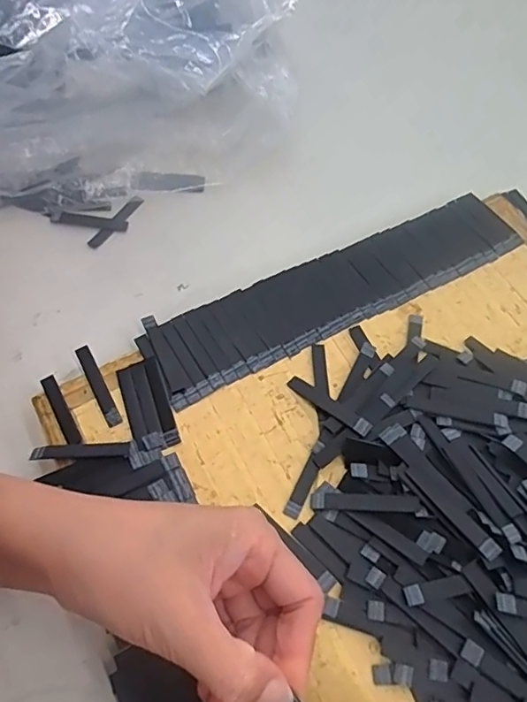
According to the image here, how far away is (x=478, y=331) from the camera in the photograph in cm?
36.8

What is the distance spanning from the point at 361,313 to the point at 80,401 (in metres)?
0.197

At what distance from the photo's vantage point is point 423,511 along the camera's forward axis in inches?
11.48

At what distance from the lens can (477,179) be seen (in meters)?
0.469

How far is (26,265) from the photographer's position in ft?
1.303

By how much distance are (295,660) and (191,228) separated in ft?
1.021

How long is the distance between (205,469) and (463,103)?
0.411m

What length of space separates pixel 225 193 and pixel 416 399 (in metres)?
0.233

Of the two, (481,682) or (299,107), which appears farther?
(299,107)

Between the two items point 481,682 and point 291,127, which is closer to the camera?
point 481,682

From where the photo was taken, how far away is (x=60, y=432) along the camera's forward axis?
12.77 inches

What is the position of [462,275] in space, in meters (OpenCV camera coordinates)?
(0.148, -0.056, 0.391)

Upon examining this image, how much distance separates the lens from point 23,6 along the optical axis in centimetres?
45.5

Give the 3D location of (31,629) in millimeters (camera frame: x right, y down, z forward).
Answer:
(-126, 151, 285)

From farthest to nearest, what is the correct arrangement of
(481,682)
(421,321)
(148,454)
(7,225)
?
1. (7,225)
2. (421,321)
3. (148,454)
4. (481,682)

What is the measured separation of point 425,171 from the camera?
0.469 metres

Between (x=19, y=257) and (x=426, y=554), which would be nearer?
(x=426, y=554)

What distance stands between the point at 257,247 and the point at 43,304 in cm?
16.5

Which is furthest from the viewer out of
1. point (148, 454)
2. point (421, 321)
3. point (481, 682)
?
point (421, 321)

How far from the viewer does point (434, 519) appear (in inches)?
11.39

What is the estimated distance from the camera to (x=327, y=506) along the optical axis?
302mm

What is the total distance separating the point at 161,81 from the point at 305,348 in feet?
0.776

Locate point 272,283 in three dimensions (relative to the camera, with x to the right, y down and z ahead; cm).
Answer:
(0.7, -4.9, 37.9)
